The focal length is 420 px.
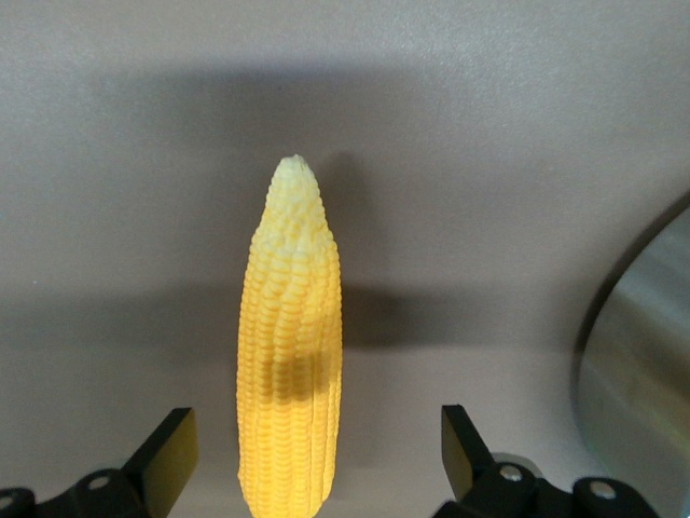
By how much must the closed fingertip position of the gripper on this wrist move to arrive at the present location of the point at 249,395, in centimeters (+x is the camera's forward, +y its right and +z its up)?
(1.0, -3.0, 0.4)

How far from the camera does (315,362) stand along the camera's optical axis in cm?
16.7

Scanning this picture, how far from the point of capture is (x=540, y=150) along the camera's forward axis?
0.17 m

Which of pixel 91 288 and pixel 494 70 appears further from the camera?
pixel 91 288

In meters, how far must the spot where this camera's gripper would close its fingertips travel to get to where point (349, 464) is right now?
0.10

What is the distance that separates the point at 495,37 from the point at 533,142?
0.04 m

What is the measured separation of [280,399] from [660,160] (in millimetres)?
183

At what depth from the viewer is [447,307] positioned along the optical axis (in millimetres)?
201

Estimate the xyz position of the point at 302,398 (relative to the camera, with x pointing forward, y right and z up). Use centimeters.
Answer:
(17.0, -1.9, -5.6)

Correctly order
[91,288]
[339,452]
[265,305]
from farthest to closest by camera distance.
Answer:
[339,452], [91,288], [265,305]

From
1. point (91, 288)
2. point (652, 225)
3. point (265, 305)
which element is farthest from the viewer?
point (91, 288)

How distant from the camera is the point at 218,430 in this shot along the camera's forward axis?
0.24 m

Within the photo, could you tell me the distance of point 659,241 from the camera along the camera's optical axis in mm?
169

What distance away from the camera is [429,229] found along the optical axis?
0.612ft

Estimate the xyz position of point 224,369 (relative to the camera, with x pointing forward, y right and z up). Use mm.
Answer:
(223, -66, -58)

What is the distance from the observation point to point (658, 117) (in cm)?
16.3

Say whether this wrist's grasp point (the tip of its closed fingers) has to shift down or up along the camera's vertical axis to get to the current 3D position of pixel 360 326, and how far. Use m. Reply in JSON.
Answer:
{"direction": "up", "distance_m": 0.027}

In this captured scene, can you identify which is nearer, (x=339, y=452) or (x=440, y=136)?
(x=440, y=136)

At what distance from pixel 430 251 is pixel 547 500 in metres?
0.11

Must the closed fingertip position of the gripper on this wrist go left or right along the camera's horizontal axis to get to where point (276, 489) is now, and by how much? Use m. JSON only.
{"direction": "left", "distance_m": 0.021}

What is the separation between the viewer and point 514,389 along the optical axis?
0.21m

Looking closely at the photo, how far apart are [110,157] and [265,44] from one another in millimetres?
85

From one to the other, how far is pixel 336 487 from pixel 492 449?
9.4 cm

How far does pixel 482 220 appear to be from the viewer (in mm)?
184

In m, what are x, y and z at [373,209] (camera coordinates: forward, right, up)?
(0.185, 0.011, 0.023)

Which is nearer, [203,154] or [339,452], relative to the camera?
[203,154]

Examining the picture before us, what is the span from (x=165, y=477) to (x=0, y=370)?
0.18 metres
